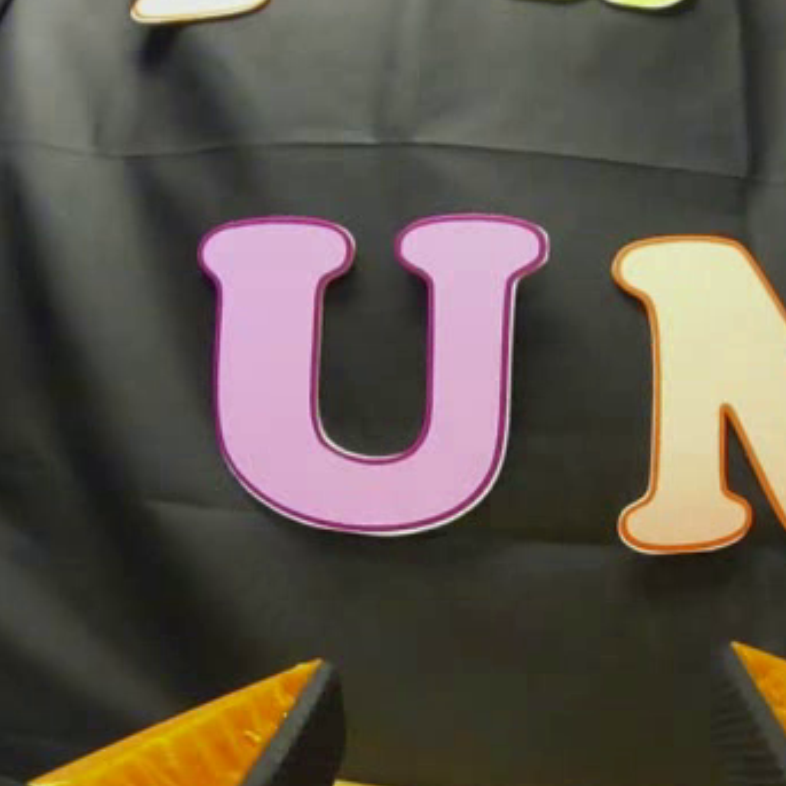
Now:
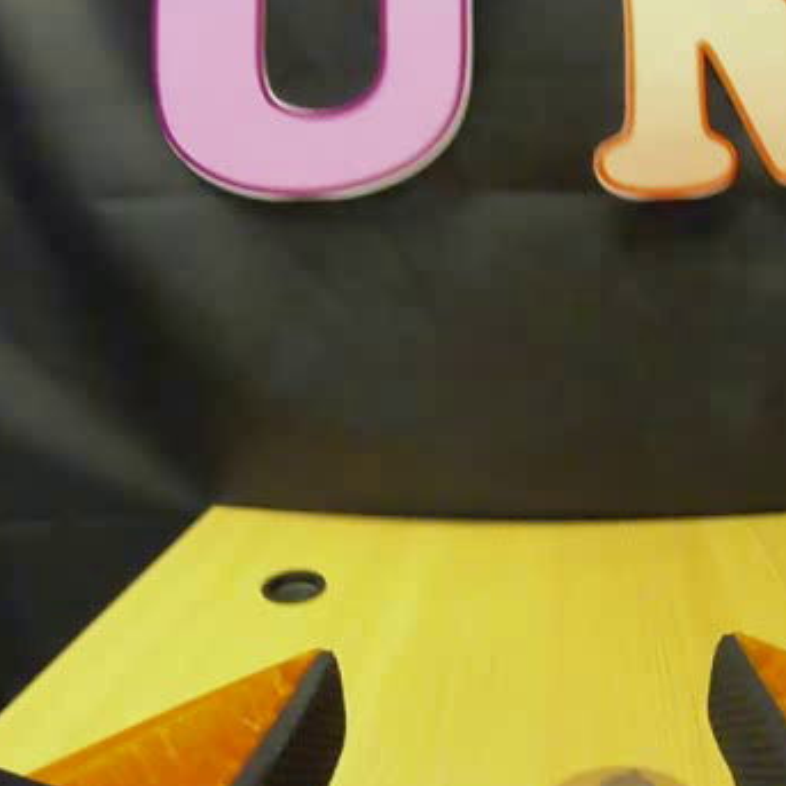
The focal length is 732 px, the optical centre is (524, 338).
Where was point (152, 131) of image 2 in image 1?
[210, 445]
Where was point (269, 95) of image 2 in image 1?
[321, 434]
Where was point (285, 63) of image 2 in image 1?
[337, 403]
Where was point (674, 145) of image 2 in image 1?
[694, 507]
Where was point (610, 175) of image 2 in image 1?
[632, 534]
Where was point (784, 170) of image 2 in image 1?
out of view
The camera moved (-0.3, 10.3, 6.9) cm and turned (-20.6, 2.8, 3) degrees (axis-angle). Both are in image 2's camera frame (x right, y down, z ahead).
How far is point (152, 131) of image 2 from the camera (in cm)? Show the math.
Match in image 1: (210, 445)
Lens distortion: too large to triangulate
Estimated depth ~ 55.7 cm
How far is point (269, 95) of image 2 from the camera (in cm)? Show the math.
Match in image 1: (321, 434)
Lens distortion: too large to triangulate
Estimated depth ~ 55.3 cm
